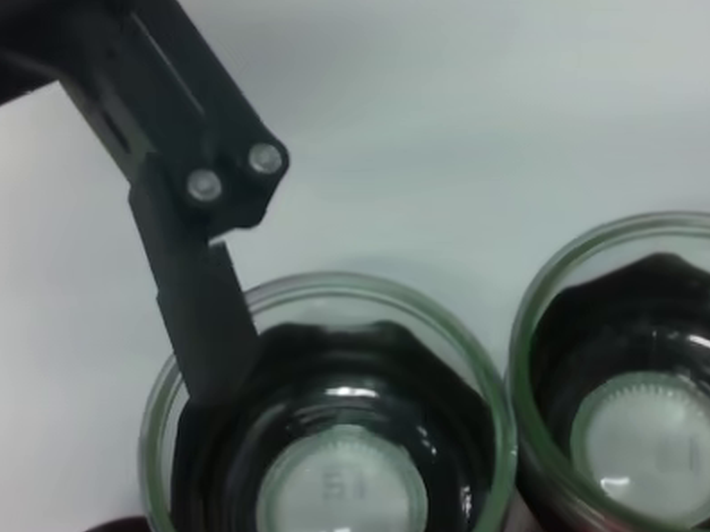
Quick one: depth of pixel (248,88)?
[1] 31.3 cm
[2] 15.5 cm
1
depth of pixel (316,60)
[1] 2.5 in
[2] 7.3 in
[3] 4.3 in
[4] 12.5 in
4
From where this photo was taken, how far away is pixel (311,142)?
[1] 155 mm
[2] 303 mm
2
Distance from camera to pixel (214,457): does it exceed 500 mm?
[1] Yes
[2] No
2
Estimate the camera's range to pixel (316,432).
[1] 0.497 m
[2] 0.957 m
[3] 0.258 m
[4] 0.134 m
3
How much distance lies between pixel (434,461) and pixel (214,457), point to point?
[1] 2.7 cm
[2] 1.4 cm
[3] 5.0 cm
3
